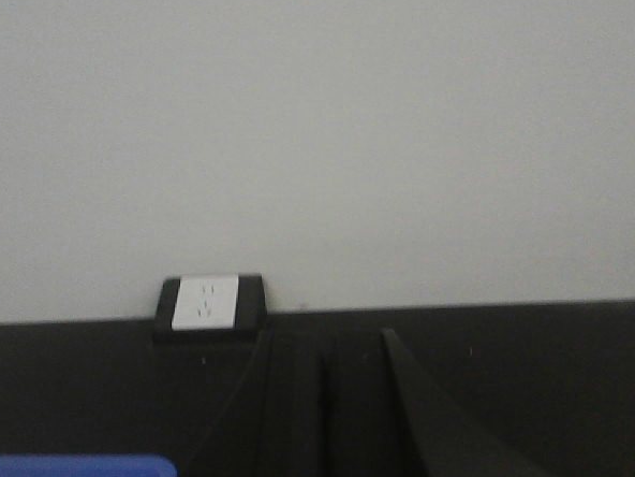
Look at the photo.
Q1. From the camera's point of view, is pixel [369, 222] or pixel [522, 416] farther away?
A1. Pixel [369, 222].

Q2. From the camera's point of view, is pixel [611, 353] or pixel [142, 206] farther away?
A2. Pixel [142, 206].

Q3. Can you tell how far pixel [607, 193] is from the camera?
A3. 73.3 centimetres.

Q4. Pixel [410, 8] is how far from the camera?
A4. 67.9 centimetres.

